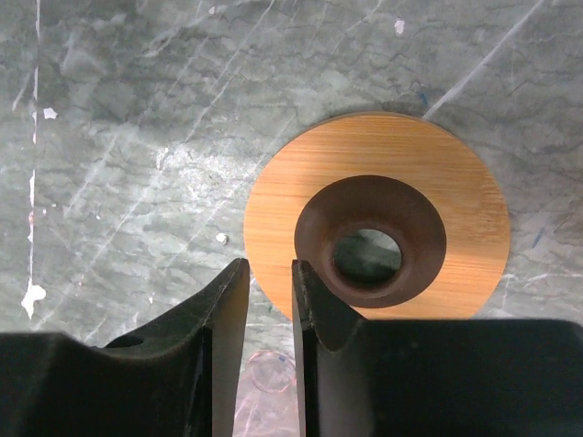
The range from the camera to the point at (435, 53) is 16.0 centimeters.
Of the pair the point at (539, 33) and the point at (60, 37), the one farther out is the point at (60, 37).
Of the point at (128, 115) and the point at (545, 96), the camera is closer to the point at (545, 96).
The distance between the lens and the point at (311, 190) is 18.0 centimeters.
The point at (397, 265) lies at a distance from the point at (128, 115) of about 15.3 centimeters.
